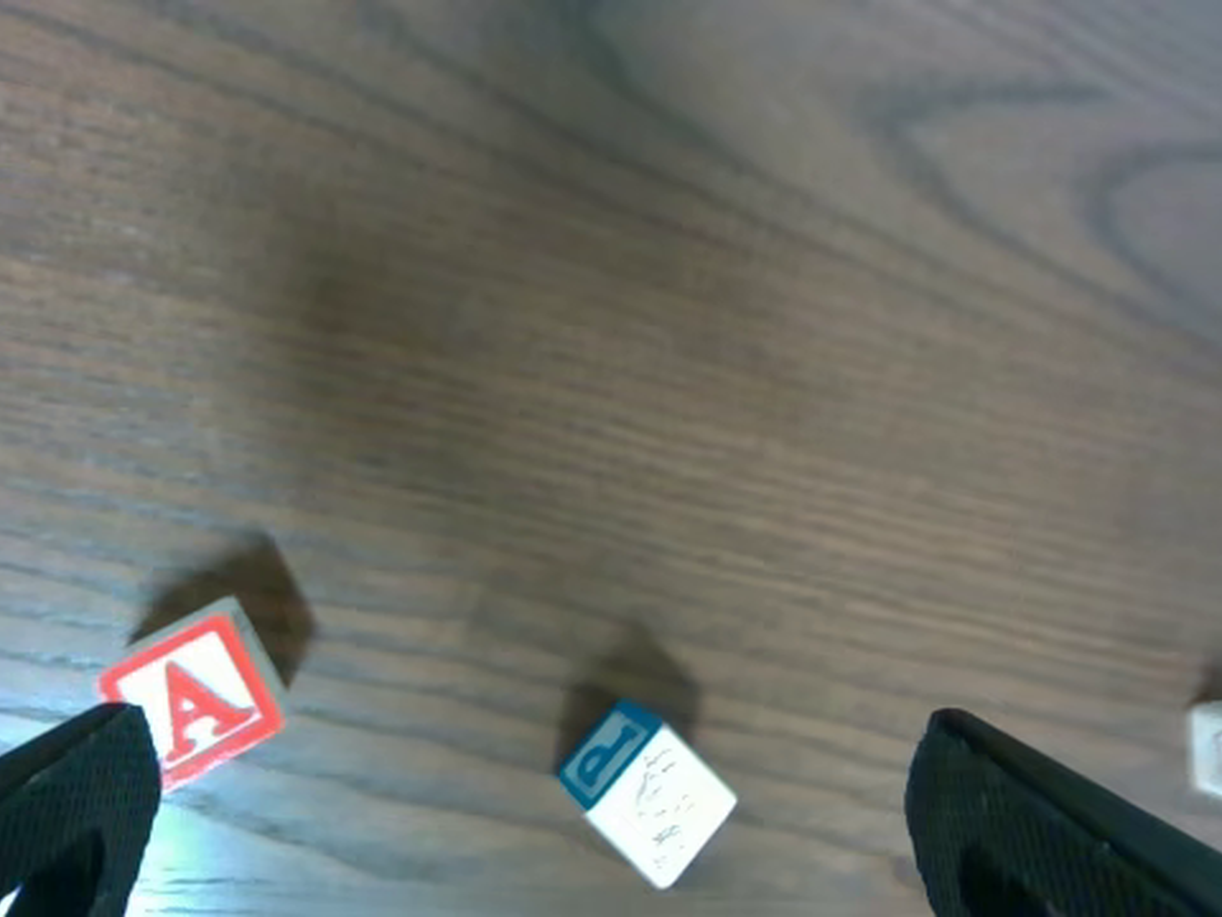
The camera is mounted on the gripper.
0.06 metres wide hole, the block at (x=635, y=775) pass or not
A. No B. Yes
B
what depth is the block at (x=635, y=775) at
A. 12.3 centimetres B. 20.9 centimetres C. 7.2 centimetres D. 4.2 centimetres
B
